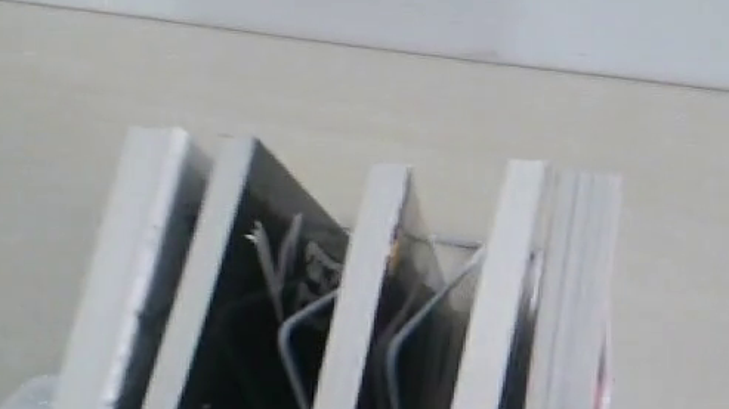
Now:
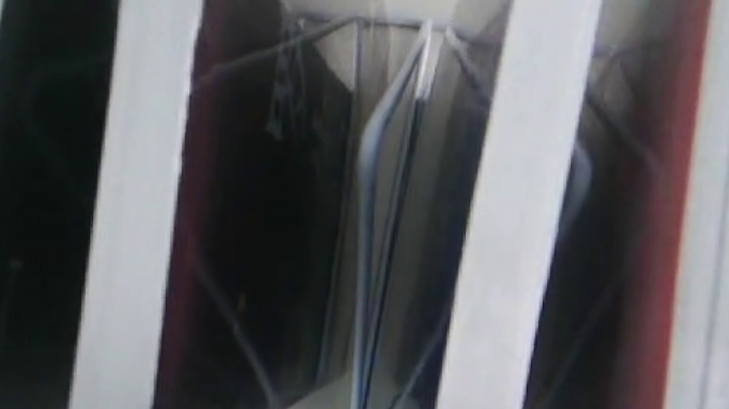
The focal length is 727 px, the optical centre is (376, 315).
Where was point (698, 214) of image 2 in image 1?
[536, 401]
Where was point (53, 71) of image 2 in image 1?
[233, 312]
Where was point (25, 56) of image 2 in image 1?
[221, 308]
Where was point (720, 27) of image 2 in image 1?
[550, 309]
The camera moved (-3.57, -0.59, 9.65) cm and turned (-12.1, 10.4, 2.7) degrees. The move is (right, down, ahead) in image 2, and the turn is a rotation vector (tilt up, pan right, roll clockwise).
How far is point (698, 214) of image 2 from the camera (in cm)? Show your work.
Match in image 1: (536, 401)
Lens distortion: small
Without the rotation = (536, 401) rotated by (12.1, -10.4, -2.7) degrees = (401, 242)
Shift in x = 401 - 698 = -297 px
Pixels from centre = 401 - 376 = 25 px
Depth = (focal length * move right - pixels from centre * move ahead) / shift = (727 * (-3.57) - 25 * 9.65) / (-297) = (-2595.39 - 241.25) / (-297) = -2836.64 / (-297) = 9.6 cm
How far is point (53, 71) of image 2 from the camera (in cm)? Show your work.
Match in image 1: (233, 312)
Lens distortion: small
Without the rotation = (233, 312) rotated by (12.1, -10.4, -2.7) degrees = (80, 162)
Shift in y = 162 - 71 = 91 px
Pixels from centre = 162 - 315 = -153 px
Depth = (focal length * move down - pixels from centre * move ahead) / shift = (727 * (-0.59) - (-153) * 9.65) / 91 = (-428.93 - (-1476.45)) / 91 = 1047.52 / 91 = 11.5 cm
